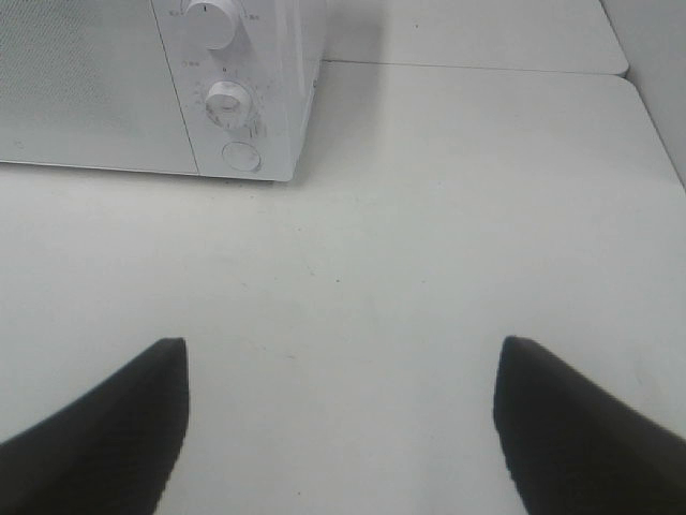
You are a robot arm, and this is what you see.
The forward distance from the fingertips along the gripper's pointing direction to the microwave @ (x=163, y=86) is 0.37m.
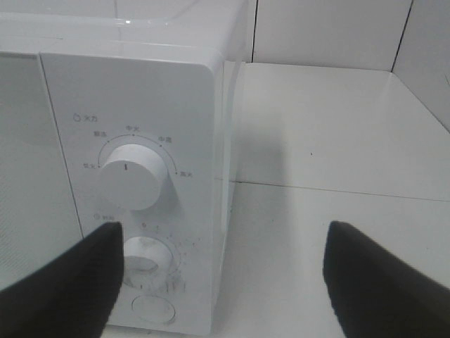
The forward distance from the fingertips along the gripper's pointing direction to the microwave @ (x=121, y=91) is 0.09m.
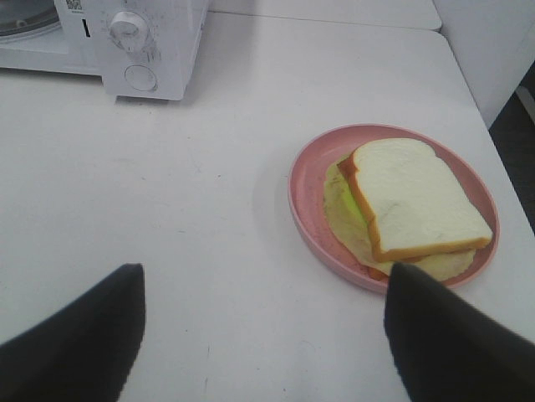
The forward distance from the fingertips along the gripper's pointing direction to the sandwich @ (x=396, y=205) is 0.25m.
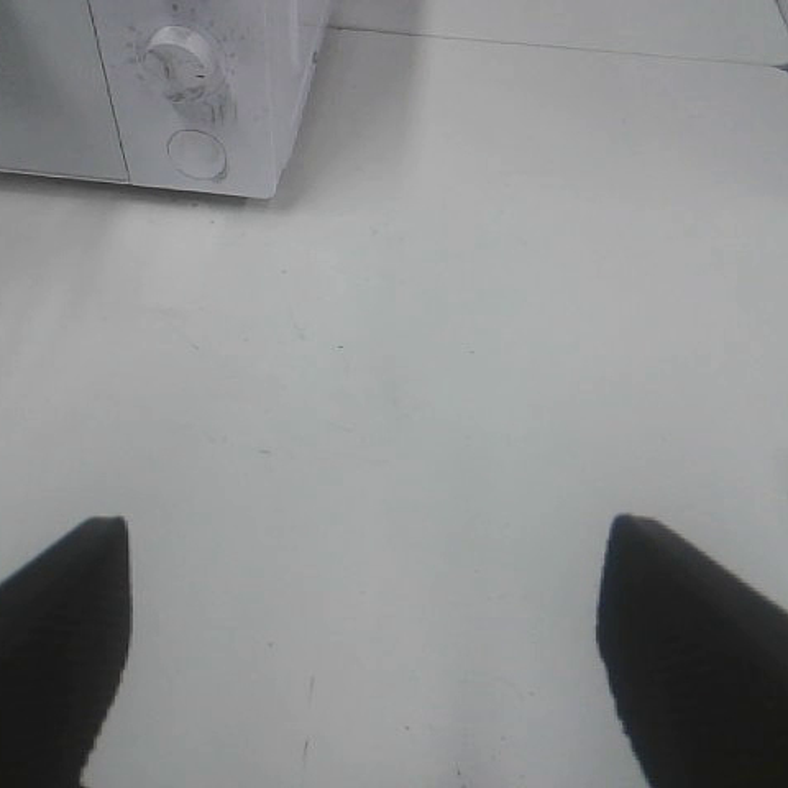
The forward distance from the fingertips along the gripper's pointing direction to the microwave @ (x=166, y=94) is 0.37m.
